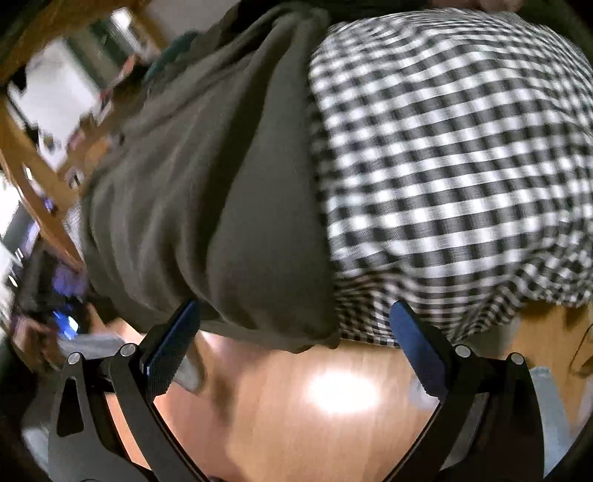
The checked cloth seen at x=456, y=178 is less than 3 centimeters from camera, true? no
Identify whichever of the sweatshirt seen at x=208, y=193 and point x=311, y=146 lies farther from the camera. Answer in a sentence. Of the two, the sweatshirt seen at x=208, y=193 and point x=311, y=146, the farther is the sweatshirt seen at x=208, y=193.
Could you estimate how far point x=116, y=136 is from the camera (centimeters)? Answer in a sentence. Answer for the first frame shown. The camera sees point x=116, y=136 at a depth of 67.6 centimeters.
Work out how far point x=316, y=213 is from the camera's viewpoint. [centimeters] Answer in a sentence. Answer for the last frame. The camera's distance to point x=316, y=213 comes out to 10.9 centimeters.
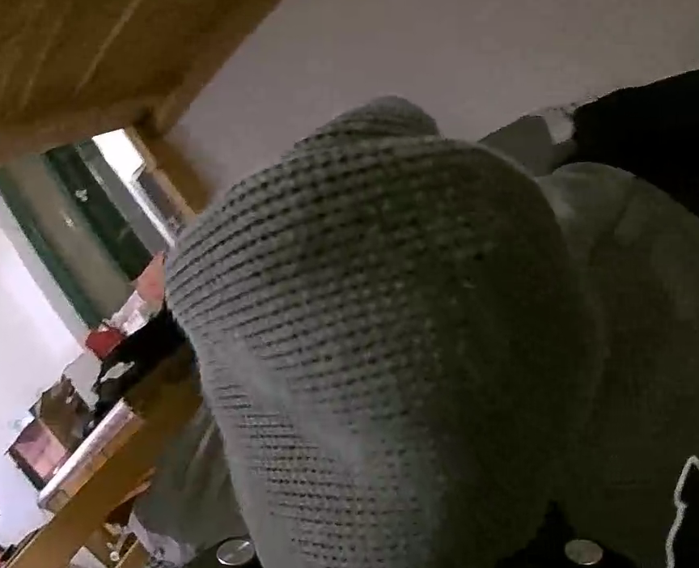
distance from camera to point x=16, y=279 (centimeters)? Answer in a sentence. Point x=16, y=279 sits 194.7 centimeters from the camera.
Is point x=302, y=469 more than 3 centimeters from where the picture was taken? yes
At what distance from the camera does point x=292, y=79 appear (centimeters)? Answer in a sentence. Relative to the camera, point x=292, y=79 sits at a depth of 115.7 centimeters.
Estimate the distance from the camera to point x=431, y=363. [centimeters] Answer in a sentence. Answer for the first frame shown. The camera is separated from point x=431, y=363 by 6.5 centimeters.
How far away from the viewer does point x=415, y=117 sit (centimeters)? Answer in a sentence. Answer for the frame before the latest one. Point x=415, y=117 has a depth from the camera of 8.6 centimeters.
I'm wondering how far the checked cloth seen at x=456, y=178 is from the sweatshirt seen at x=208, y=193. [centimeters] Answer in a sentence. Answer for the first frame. distance from the sweatshirt seen at x=208, y=193 to the checked cloth seen at x=456, y=178 is roughly 14.2 centimeters
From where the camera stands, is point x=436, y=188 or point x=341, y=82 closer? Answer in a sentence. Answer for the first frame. Depth-wise, of point x=436, y=188 and point x=341, y=82, the nearer is point x=436, y=188.
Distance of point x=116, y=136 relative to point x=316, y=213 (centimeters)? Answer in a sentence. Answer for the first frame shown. The actual distance between point x=316, y=213 and point x=116, y=136 is close to 105.3 centimeters.
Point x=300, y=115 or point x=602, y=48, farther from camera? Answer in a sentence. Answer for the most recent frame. Ranking point x=300, y=115 and point x=602, y=48 by depth, the farther comes out as point x=300, y=115.
